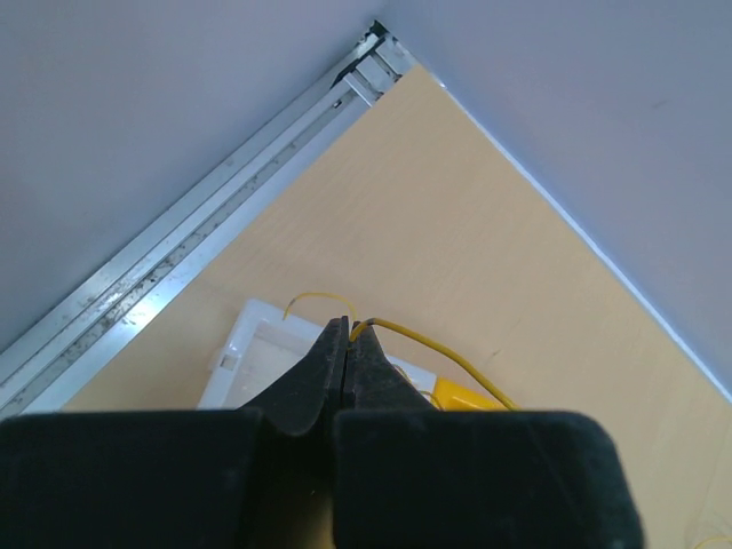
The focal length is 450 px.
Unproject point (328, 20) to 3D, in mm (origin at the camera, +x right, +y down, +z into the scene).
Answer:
(-28, -178, 303)

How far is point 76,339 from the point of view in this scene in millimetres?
285

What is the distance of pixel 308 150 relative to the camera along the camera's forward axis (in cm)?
36.2

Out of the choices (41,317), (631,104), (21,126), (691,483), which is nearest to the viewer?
(21,126)

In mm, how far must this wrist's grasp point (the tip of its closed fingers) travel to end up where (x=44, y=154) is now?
132

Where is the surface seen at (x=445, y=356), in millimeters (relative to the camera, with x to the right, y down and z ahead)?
(61, 60, 359)

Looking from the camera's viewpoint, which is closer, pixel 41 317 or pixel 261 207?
pixel 41 317

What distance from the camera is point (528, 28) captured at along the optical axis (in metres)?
0.332

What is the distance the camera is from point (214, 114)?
0.867 ft

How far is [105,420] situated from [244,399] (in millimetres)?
275

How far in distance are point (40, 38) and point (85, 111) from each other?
40 millimetres

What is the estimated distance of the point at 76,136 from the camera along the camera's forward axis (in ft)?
0.567

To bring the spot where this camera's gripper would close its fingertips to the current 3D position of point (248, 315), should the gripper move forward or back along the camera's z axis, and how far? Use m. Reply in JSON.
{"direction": "forward", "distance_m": 0.081}

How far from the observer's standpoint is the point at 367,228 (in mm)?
353

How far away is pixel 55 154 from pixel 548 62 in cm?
33.4

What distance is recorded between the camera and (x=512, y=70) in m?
0.366

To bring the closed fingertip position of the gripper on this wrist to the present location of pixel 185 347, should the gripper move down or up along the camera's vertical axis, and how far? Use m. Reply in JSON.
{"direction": "down", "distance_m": 0.027}

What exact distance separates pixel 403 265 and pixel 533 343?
0.141 meters

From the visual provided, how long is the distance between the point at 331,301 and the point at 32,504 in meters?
0.301

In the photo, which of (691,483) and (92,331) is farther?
(691,483)

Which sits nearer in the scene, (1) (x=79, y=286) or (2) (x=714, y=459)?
(1) (x=79, y=286)

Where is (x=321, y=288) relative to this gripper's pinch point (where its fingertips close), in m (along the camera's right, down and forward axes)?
(-0.029, -0.010, 0.181)

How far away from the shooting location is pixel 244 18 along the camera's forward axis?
0.206 metres

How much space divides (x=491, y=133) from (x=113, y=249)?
0.336m

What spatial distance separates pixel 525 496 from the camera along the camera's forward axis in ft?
0.101

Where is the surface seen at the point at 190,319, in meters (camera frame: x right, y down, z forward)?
(-0.117, 0.025, 0.292)

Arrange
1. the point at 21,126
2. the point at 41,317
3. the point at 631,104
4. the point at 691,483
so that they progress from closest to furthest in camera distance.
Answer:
the point at 21,126, the point at 41,317, the point at 631,104, the point at 691,483
